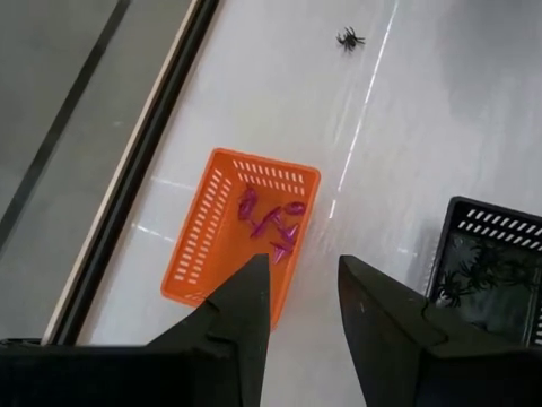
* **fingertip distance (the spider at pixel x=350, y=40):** 0.411 m
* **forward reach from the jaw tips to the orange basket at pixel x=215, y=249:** 0.257 m
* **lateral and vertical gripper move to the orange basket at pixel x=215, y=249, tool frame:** Left: 0.072 m; down: 0.121 m
